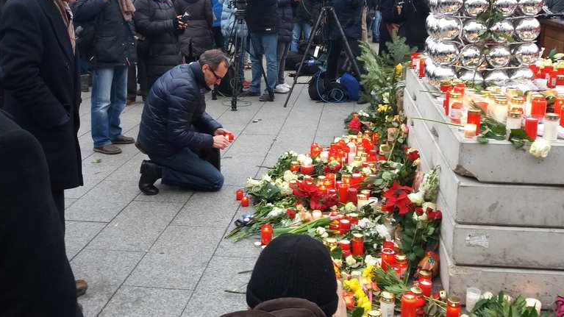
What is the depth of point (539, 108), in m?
3.592
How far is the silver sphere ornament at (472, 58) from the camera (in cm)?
494.1
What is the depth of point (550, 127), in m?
3.289
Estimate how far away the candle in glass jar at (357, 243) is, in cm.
393.6
